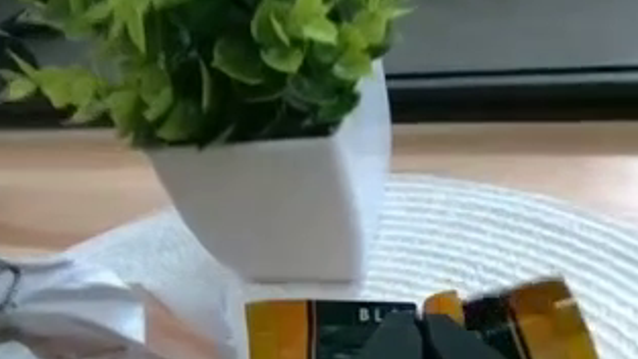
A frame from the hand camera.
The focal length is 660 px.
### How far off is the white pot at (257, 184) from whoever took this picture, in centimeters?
The white pot at (257, 184) sits about 21 cm away.

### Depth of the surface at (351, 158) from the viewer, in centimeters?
Somewhere near 20 cm.

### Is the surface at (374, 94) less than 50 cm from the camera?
yes

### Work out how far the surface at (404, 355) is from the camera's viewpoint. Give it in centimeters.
The surface at (404, 355) sits about 8 cm away.

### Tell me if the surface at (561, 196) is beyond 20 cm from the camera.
yes

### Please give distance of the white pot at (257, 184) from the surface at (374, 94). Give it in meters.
~0.05 m

